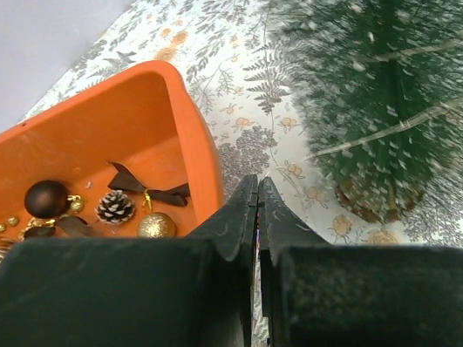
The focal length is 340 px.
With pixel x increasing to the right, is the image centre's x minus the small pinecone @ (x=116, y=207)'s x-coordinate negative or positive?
positive
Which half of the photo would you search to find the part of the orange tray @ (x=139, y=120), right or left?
left
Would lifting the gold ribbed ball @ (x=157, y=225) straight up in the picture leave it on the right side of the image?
no
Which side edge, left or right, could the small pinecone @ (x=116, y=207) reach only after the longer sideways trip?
right
